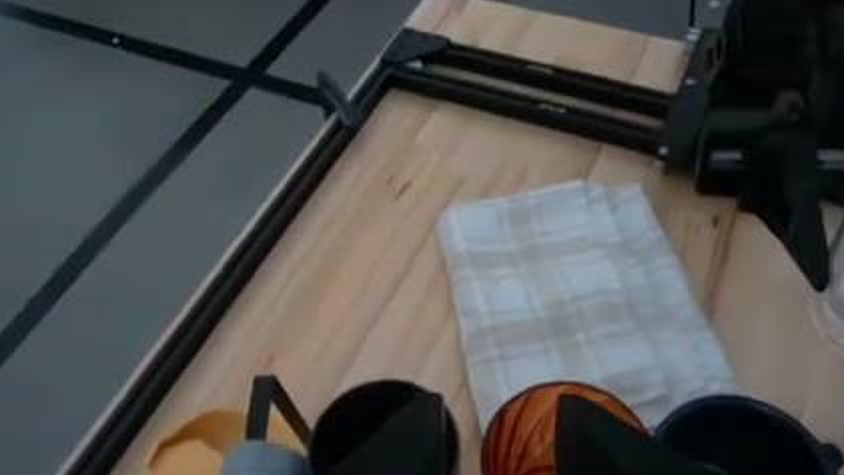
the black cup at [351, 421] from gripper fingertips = 250 mm
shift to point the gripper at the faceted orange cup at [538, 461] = Right: 47 mm / down: 183 mm
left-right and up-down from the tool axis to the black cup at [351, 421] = Left: 64 mm / down: 116 mm
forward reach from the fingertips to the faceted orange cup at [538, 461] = 280 mm
